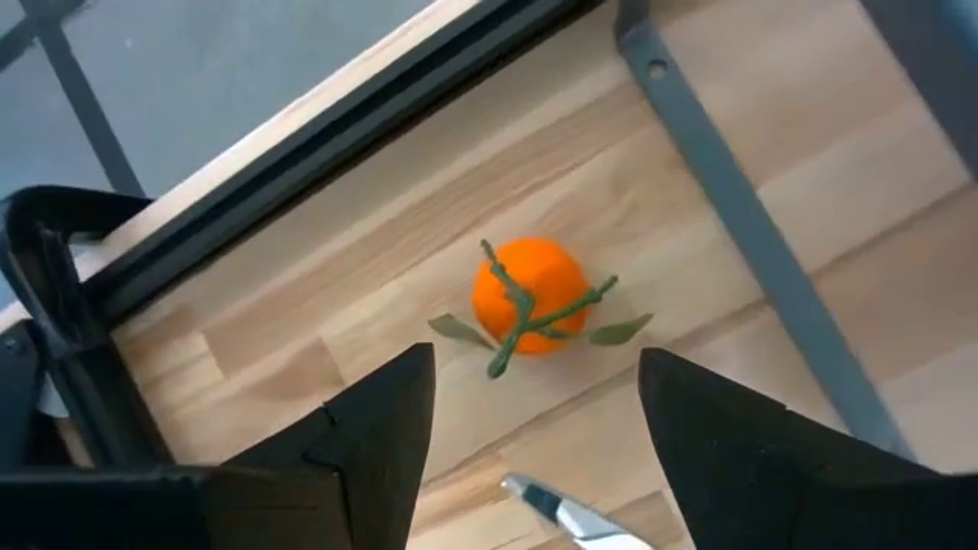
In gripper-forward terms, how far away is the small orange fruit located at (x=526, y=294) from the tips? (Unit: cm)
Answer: 6.5 centimeters
